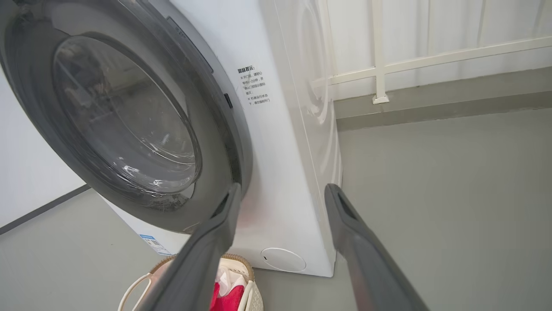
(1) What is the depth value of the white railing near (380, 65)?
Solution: 963 mm
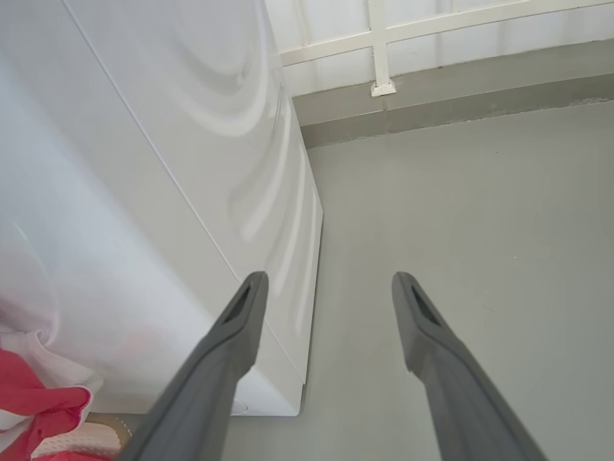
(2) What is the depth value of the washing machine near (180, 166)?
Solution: 229 mm
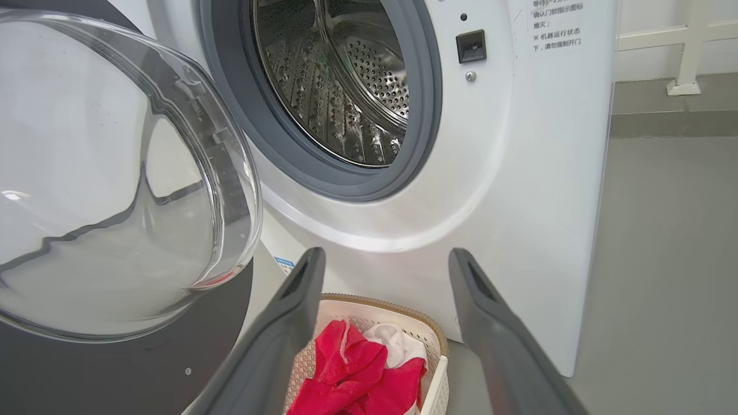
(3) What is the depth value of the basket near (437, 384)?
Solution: 356 mm
